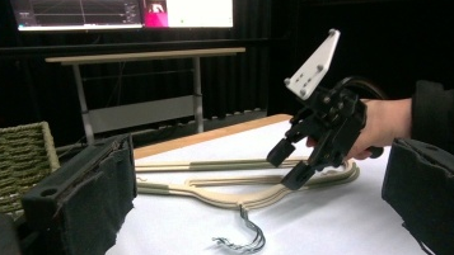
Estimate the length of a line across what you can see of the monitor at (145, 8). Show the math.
Real size ~ 119.1 cm
Opposite edges: (13, 8), (232, 8)
Size in the image = 232 - 13 = 219 px
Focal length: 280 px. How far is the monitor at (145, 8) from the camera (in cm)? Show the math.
Distance = focal length * real size / size in the image = 280 * 119.1 / 219 = 152.3 cm
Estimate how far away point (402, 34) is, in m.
1.113
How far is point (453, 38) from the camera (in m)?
0.961
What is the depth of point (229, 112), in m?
2.820
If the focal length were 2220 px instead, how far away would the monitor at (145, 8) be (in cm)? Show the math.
Distance = focal length * real size / size in the image = 2220 * 119.1 / 219 = 1207.3 cm
